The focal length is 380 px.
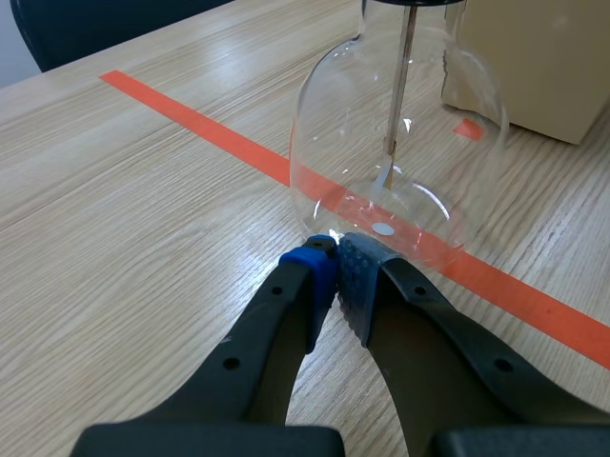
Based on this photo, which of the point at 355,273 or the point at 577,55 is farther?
the point at 577,55

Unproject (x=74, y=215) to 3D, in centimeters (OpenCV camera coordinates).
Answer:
(-14.4, -1.3, 22.9)

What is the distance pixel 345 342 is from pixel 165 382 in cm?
7.8

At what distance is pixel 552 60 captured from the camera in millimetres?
221

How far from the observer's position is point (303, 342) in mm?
124

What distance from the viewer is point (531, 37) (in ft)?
0.728

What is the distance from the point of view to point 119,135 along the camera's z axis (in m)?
0.288

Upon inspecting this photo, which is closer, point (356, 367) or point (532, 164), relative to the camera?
point (356, 367)

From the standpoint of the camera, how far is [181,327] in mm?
172

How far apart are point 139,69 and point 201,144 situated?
0.164 m

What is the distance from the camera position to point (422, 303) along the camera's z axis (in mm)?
101

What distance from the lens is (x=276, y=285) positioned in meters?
0.112

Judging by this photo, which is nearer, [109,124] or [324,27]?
[109,124]

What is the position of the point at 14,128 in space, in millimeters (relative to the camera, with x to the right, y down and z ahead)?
(-243, -90, 307)

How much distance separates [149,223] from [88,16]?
368 millimetres

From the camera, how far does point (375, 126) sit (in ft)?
0.494

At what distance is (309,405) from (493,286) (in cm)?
10.1
